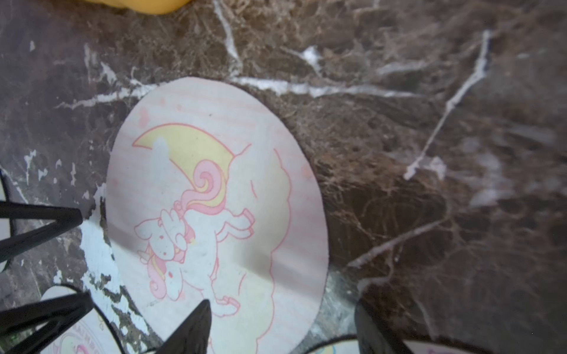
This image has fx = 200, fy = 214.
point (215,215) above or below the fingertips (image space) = above
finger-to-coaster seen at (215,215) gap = 0.062 m
